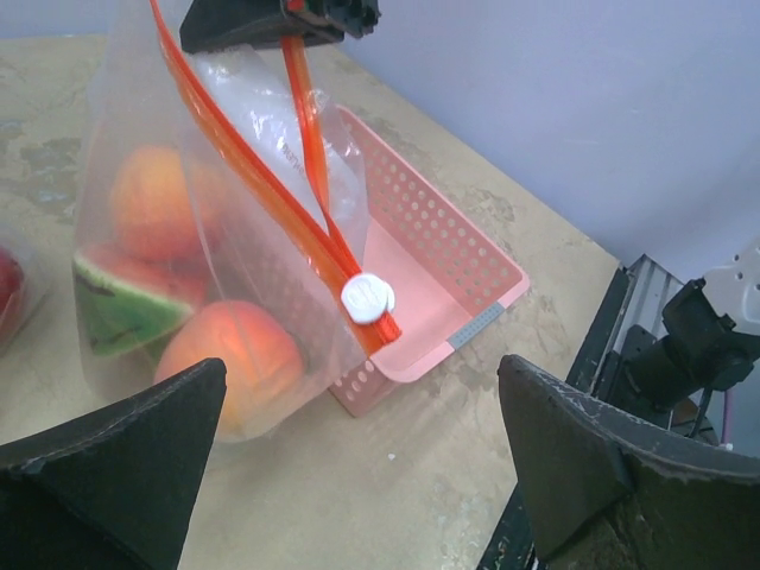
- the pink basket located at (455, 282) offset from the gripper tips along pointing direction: 0.258 m
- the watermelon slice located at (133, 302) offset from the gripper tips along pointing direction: 0.085 m
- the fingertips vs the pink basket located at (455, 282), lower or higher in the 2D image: Lower
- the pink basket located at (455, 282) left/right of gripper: Right
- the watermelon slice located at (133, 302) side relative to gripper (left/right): Left
